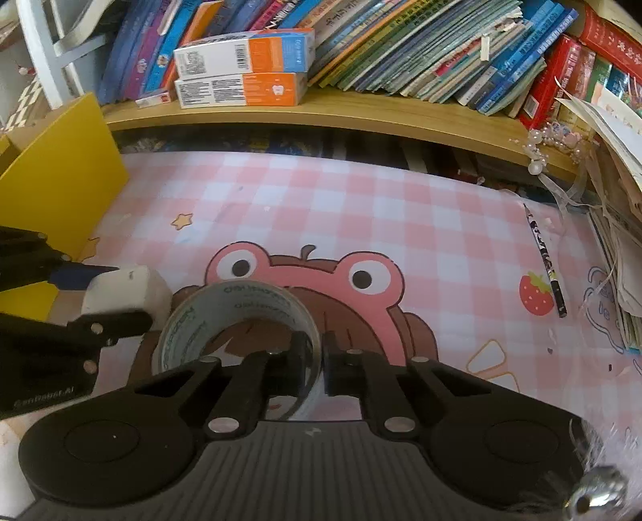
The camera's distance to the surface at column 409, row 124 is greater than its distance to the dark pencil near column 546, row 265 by 2.3 inches.
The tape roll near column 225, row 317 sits 6.3 inches from the camera.
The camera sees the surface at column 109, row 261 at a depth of 8.7 inches.
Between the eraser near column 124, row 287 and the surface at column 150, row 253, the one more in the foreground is the eraser near column 124, row 287.
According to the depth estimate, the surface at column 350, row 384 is 3.6 inches from the camera.
